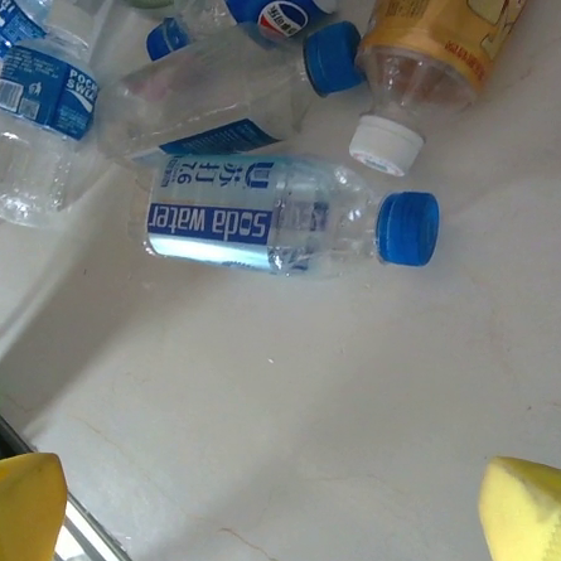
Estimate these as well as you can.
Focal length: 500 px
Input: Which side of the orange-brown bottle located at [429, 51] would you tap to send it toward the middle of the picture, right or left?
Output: right
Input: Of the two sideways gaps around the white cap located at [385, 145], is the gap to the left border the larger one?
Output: yes
